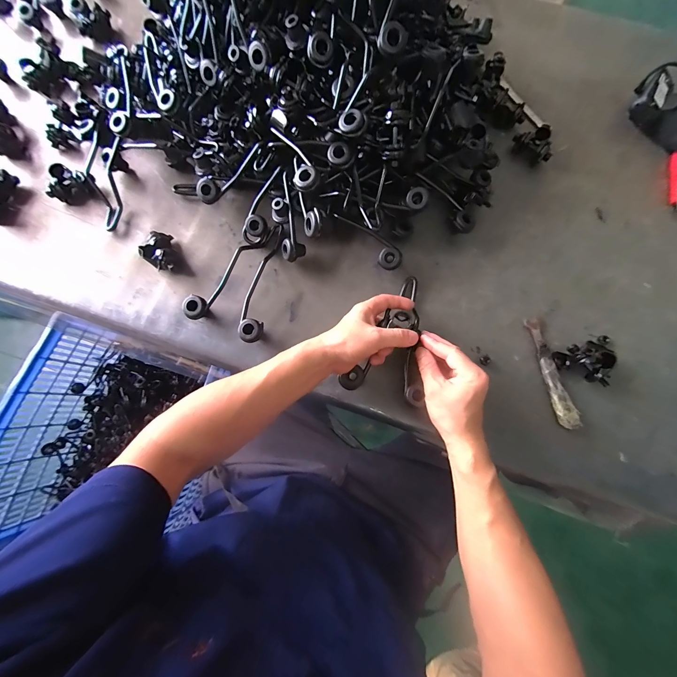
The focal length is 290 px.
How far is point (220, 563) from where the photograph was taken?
12.13 inches

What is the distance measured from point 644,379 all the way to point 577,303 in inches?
5.54

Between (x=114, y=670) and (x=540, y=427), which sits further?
(x=540, y=427)

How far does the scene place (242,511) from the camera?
15.07 inches

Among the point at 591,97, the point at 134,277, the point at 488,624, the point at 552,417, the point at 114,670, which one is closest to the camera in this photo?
the point at 114,670

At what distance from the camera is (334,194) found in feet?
1.478

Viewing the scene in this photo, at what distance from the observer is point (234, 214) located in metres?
0.494

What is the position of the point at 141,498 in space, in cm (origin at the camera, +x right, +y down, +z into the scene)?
(-16.8, 13.7, 25.2)

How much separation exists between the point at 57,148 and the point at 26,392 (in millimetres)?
623

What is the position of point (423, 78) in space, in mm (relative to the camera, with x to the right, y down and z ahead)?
(122, -375, 424)

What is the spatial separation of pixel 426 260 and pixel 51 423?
1.137m

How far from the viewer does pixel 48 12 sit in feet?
1.887

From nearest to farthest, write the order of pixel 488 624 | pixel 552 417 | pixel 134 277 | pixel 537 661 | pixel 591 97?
pixel 537 661 < pixel 488 624 < pixel 552 417 < pixel 134 277 < pixel 591 97

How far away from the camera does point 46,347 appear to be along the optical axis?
779mm

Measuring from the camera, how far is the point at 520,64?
1.888 feet

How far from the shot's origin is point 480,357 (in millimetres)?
439

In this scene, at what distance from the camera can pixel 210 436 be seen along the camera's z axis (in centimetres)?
31.5

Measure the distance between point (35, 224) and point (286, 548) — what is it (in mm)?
659

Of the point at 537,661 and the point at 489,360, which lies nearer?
the point at 537,661

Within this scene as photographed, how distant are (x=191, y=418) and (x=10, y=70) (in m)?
0.775

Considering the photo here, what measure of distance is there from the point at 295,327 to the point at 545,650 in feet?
1.405

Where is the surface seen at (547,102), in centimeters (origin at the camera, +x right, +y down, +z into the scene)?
(40.2, -45.4, 56.6)

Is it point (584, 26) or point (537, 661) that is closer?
point (537, 661)
